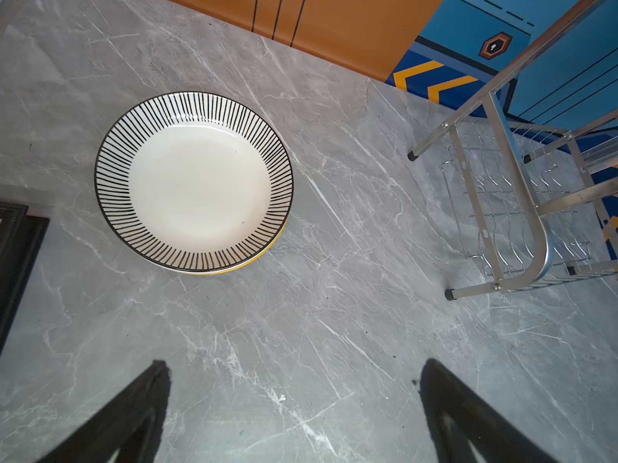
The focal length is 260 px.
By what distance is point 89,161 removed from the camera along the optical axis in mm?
295

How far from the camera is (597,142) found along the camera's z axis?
66.5cm

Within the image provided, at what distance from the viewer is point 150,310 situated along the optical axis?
275mm

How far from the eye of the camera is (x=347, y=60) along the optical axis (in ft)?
1.642

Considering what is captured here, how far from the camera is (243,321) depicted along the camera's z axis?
30.4 cm

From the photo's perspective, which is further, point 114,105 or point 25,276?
point 114,105

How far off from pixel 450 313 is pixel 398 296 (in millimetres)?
94

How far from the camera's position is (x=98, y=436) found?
0.060 m

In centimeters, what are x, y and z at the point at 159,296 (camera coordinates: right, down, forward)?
(-16.6, 6.7, 28.2)

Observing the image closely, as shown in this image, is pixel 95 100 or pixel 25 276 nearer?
pixel 25 276

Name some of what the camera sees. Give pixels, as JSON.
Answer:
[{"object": "dish rack", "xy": [518, 200]}]

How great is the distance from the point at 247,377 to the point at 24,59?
0.448 meters

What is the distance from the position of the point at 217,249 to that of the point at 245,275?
52 millimetres

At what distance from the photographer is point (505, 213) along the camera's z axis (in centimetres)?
51.5

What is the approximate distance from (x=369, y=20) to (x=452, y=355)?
1.688 feet

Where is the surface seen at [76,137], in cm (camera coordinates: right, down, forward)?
(-27.8, -10.6, 29.6)

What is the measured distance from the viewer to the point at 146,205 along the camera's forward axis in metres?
0.282

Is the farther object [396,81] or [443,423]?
[396,81]
